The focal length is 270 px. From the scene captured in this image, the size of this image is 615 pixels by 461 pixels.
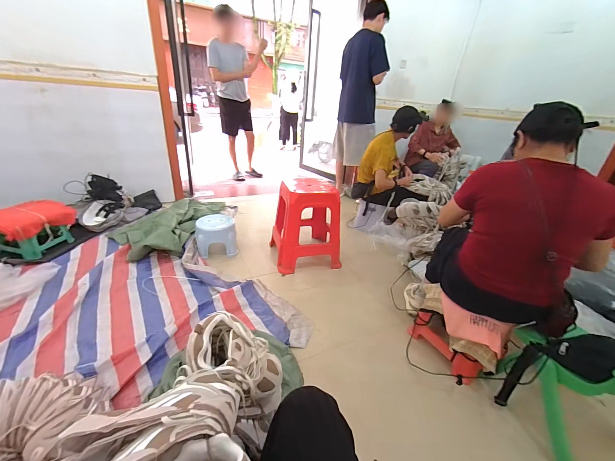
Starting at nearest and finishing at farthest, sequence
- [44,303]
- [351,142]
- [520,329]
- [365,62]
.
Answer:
1. [520,329]
2. [44,303]
3. [365,62]
4. [351,142]

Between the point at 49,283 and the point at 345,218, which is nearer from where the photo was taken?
the point at 49,283

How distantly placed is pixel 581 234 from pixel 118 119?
303.9cm

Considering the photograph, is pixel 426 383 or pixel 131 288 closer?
pixel 426 383

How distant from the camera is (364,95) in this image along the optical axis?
243.6 cm

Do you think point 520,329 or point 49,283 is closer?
point 520,329

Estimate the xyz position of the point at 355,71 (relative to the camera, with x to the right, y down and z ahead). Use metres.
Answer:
(0.432, -1.425, 2.383)

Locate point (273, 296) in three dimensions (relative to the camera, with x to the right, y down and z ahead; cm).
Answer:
(-18.4, 35.5, 143.8)

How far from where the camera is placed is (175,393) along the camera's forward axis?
0.476 meters

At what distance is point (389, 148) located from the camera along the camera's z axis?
6.252 ft

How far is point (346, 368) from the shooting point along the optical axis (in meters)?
1.083

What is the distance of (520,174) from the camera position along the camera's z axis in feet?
2.766

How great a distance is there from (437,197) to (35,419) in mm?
2700

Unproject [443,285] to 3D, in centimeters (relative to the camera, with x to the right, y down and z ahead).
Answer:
(54.8, 22.3, 107.3)

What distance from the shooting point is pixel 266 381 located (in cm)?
65.6

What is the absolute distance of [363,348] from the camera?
3.746 feet

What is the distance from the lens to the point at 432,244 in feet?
4.900

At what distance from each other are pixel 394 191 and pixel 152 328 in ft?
5.958

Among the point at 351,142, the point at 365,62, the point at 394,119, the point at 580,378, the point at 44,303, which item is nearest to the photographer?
the point at 580,378

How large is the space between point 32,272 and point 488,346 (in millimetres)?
2239

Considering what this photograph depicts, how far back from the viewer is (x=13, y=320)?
120.6 centimetres

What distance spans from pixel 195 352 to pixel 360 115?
8.201ft

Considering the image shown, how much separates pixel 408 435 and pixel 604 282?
4.290ft
